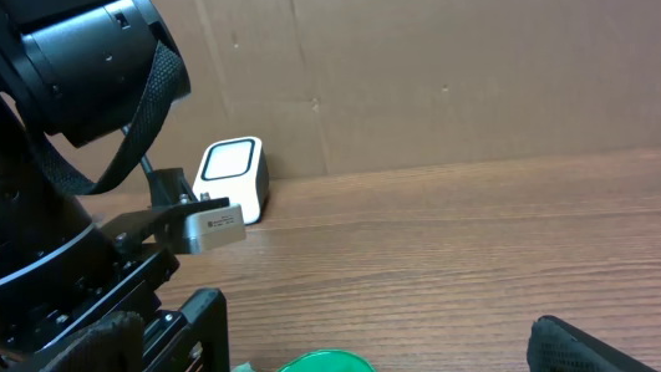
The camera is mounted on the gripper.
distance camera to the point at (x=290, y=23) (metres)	0.57
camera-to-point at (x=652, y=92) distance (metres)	0.51
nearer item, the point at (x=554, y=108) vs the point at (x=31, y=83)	point at (x=31, y=83)
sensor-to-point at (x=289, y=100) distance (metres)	0.62
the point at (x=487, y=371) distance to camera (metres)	0.29
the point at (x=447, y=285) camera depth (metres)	0.37
